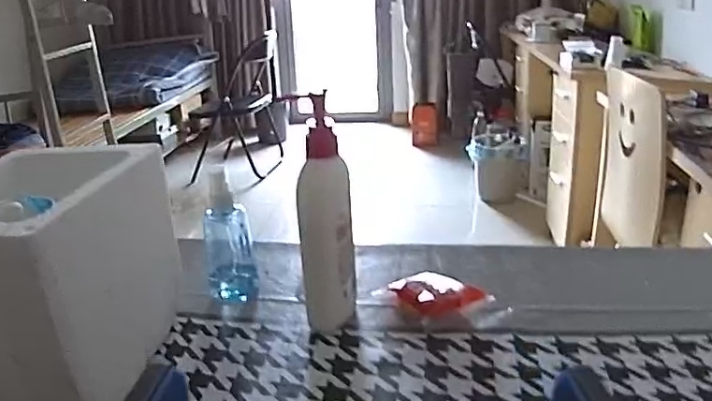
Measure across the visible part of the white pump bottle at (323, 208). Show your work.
Real span ≈ 19.2 cm
Edge pixels: (316, 94), (332, 332)
Span in the image = √((332 - 316)² + (332 - 94)²) = 239 px
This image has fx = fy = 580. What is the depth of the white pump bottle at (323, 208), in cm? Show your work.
Depth = focal length · real span / span in the image = 580 · 19.2 / 239 = 46.6 cm
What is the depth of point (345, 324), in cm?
48.2
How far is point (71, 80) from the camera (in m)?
3.066
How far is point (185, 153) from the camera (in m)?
3.442
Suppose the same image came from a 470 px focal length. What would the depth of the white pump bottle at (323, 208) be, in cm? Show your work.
Depth = focal length · real span / span in the image = 470 · 19.2 / 239 = 37.8 cm
